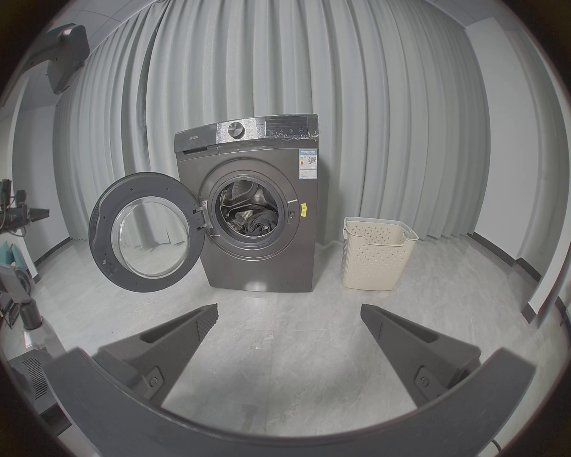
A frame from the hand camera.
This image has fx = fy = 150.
From the surface at (423,195) to the surface at (167,110) it is 221.9cm.
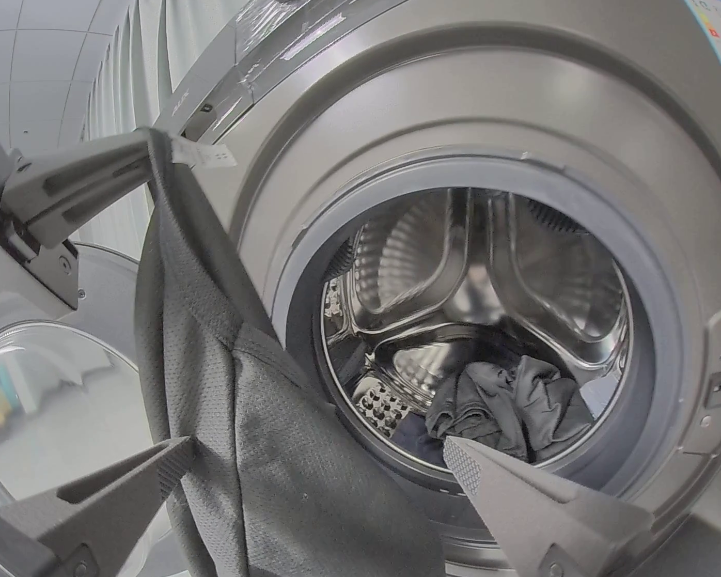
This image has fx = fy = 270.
From the surface at (522,449) to the surface at (310,259) it is 29.5cm.
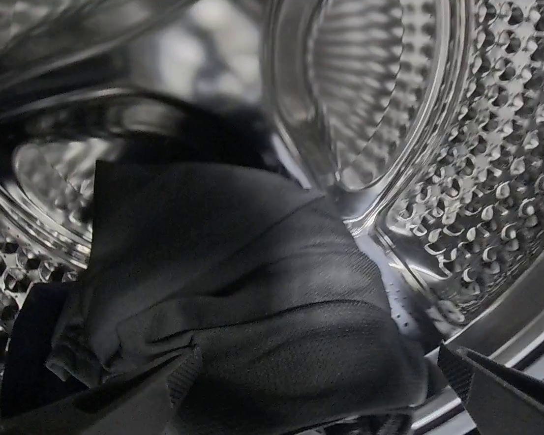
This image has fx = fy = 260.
From the surface at (158,83) to the surface at (166,70) it is 1.1cm.
